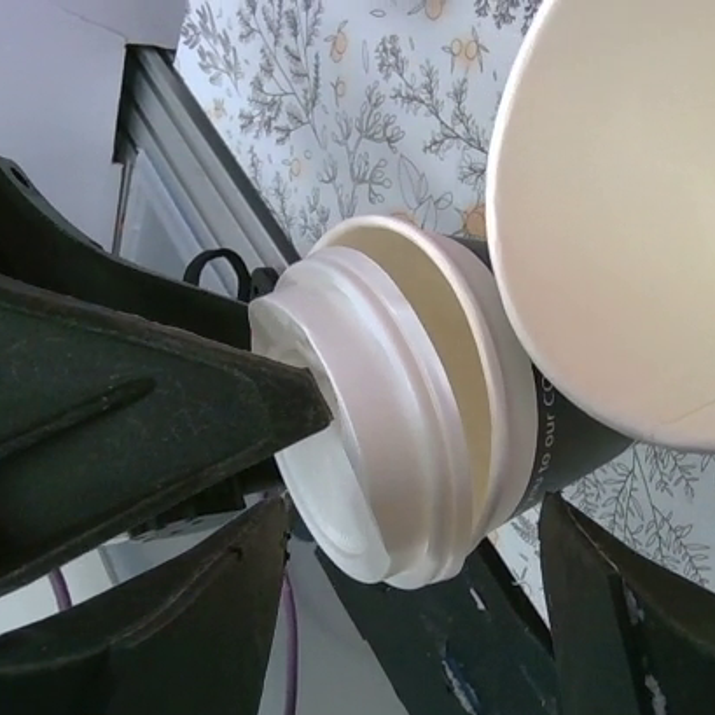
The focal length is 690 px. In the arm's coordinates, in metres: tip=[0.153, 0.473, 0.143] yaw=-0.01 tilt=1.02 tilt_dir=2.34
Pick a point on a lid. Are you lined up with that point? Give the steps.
Lid: pixel (380, 485)
Going straight down, the gripper lands at: (559, 472)
Gap right in the image ≈ -0.004 m
Gap up in the image ≈ 0.007 m
Image right, in the arm's axes = (cos(yaw), sin(yaw)) = (cos(-0.01), sin(-0.01)) = (1.000, -0.010)
Image up, in the arm's axes = (-sin(yaw), cos(yaw)) = (0.010, 1.000)
Move = gap right · image right + gap up · image up = -0.004 · (1.000, -0.010) + 0.007 · (0.010, 1.000) = (-0.004, 0.007) m
Target = tip + move = (0.153, 0.473) + (-0.004, 0.007) = (0.149, 0.480) m
Length of the move = √((-0.004)² + 0.007²) = 0.008 m
Lined up (within 0.02 m)? 0.008 < 0.02, so yes
